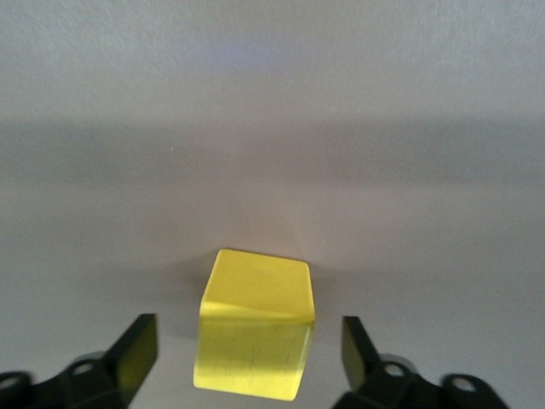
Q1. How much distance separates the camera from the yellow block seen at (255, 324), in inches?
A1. Roughly 5.7 in.

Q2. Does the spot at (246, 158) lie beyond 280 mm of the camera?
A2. No.

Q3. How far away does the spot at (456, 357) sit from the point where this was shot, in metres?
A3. Roughly 0.213 m.

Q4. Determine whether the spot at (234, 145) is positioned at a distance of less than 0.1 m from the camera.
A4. No.

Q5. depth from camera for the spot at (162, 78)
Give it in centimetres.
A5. Roughly 15.6 cm.

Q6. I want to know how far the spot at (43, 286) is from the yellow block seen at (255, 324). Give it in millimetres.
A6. Roughly 144 mm.

